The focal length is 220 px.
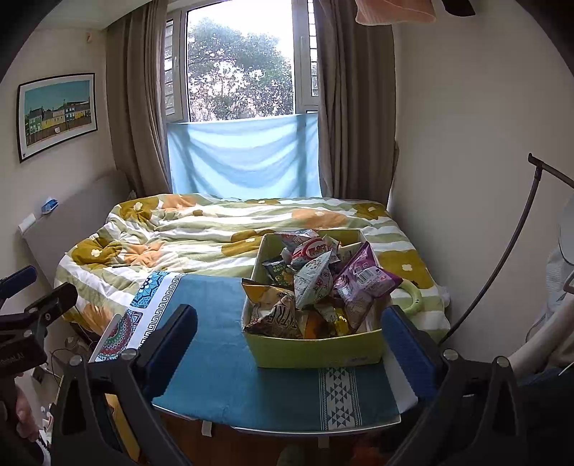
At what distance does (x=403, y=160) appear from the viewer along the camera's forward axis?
1215mm

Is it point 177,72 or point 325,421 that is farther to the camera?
point 177,72

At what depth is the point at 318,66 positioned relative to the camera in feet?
3.46

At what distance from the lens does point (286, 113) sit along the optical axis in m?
1.43

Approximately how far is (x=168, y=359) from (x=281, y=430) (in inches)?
12.46

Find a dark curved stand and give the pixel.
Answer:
(506, 254)

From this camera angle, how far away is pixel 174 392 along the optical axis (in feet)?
1.01

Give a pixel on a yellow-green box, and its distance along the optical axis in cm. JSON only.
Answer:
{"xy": [316, 350], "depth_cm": 31.5}

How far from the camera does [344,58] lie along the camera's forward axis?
101.1 cm

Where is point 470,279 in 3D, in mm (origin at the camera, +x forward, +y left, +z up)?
(646, -725, -140)

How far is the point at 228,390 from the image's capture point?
0.33 m

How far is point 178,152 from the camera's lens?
1.52 meters

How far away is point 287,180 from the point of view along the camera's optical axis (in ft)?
5.49

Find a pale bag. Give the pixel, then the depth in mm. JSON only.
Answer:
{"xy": [312, 283], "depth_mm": 360}

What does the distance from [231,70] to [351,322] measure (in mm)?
1760

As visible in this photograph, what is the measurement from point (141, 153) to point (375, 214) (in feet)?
5.60

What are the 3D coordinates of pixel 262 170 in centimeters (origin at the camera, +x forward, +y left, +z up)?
(163.0, 20.1, 56.9)

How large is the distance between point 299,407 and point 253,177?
1600 mm

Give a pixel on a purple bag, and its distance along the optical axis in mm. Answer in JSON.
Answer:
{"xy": [362, 283], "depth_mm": 347}

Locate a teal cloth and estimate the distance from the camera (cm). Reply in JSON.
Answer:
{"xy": [222, 362], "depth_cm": 37.7}

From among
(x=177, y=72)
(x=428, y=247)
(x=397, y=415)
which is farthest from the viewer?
(x=177, y=72)

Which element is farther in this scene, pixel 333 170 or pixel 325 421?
pixel 333 170
